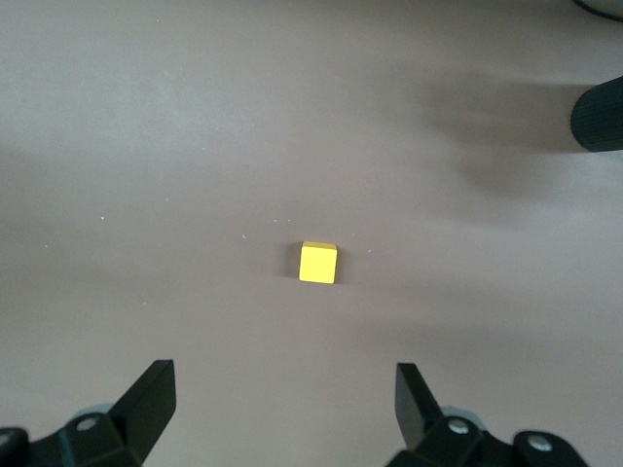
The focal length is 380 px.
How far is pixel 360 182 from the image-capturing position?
56.0 centimetres

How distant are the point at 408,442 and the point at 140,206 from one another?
1.787 feet

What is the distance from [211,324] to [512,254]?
0.481m

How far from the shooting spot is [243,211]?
0.570 meters

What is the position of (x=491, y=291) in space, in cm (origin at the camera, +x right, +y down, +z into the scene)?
(27.6, 8.8, 58.3)

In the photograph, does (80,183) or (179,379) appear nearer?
(80,183)

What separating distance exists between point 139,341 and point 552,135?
709 millimetres

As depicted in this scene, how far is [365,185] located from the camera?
22.09 inches

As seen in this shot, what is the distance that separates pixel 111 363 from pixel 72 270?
16.3 centimetres

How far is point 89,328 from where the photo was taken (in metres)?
0.604

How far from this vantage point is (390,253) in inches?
22.71

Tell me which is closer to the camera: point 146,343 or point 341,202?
point 341,202

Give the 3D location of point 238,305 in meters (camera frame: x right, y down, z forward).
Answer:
(-0.118, 0.110, 0.593)

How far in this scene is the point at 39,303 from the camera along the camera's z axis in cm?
59.8

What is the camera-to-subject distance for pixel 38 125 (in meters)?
0.555

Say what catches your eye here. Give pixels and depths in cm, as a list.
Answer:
- yellow block [317,264]: 53.6 cm
- black cylinder [598,117]: 48.0 cm

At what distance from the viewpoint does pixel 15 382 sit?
62.0 centimetres
